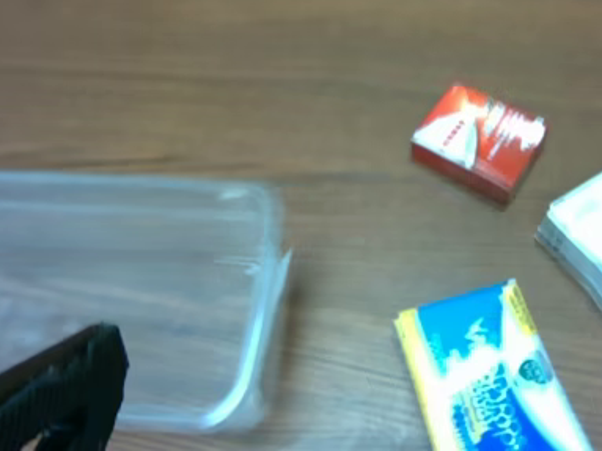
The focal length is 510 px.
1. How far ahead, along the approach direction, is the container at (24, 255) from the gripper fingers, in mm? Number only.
254
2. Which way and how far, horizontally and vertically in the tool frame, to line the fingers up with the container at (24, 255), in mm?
left 262 and down 154
